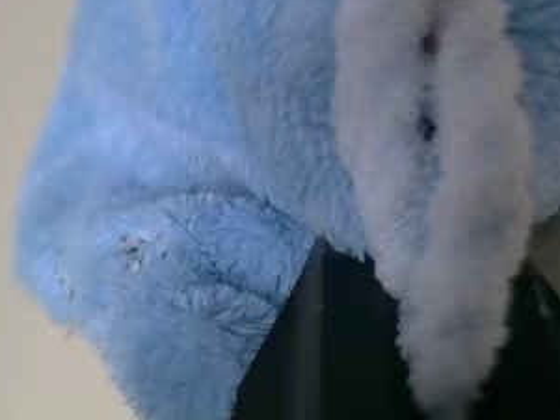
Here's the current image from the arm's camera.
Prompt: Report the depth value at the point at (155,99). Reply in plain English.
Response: The estimated depth of the point at (155,99) from the camera is 0.106 m.

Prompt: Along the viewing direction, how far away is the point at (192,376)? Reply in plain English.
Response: The point at (192,376) appears at a camera distance of 0.087 m.

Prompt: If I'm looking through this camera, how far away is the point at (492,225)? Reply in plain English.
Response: The photo places the point at (492,225) at a depth of 0.061 m.

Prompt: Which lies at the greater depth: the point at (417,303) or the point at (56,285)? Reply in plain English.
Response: Seen from the camera, of the point at (417,303) and the point at (56,285) the further one is the point at (56,285).

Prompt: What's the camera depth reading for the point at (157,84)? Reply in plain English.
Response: The depth of the point at (157,84) is 0.105 m.

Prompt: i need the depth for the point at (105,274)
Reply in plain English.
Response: The camera's distance to the point at (105,274) comes out to 0.107 m.

